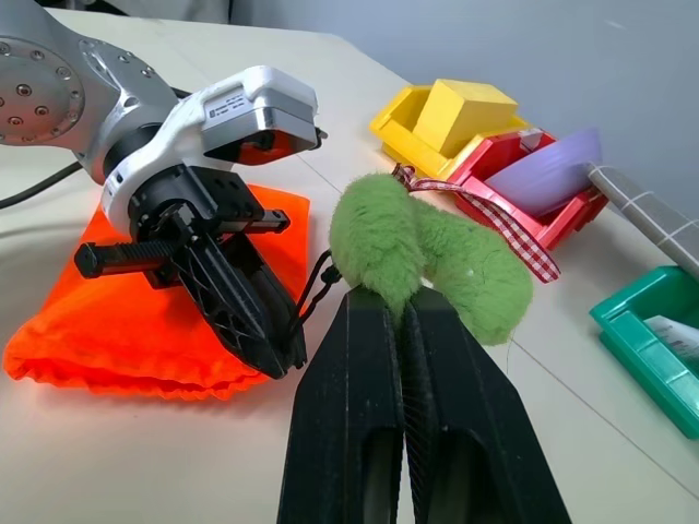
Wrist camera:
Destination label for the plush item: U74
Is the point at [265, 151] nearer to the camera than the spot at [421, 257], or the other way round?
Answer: Going with the spot at [421, 257].
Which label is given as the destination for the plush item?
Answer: U74
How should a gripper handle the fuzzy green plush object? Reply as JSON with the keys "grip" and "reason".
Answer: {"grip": "gentle but secure", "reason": "it is soft and squashes easily"}
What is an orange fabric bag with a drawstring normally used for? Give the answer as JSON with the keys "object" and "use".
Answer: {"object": "drawstring bag", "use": "holding and carrying small items"}
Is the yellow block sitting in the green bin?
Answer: No, it's in the yellow bin.
